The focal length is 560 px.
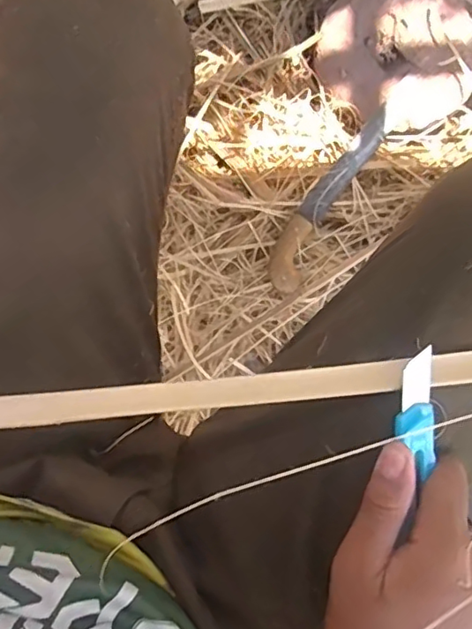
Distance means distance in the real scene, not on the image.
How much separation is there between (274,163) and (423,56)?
0.755 ft

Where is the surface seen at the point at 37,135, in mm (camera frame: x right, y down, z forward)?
(-107, -97, 302)

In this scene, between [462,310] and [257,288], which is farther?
[257,288]

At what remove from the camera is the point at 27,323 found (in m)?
0.329

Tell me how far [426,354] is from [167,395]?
5.36 inches

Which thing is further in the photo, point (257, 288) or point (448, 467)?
point (257, 288)

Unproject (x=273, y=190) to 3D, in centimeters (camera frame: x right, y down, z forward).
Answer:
(5.1, -16.6, 74.4)

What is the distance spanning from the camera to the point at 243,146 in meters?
0.751

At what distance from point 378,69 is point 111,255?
54.2 centimetres

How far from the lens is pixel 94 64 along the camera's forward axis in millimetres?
300

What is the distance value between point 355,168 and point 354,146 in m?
0.028

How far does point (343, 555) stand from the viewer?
0.282 m

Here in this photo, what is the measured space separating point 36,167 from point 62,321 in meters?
0.090

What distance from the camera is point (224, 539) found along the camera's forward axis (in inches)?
12.76

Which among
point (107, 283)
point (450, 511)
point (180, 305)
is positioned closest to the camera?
point (450, 511)

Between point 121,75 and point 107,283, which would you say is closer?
point 121,75

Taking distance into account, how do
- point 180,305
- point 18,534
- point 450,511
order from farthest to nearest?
point 180,305 → point 18,534 → point 450,511

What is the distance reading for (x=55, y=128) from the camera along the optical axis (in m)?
0.301

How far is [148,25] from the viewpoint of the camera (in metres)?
0.313

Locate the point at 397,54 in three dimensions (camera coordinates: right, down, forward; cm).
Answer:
(20.9, -33.6, 71.1)

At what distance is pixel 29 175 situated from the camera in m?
0.307

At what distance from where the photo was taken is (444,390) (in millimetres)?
299
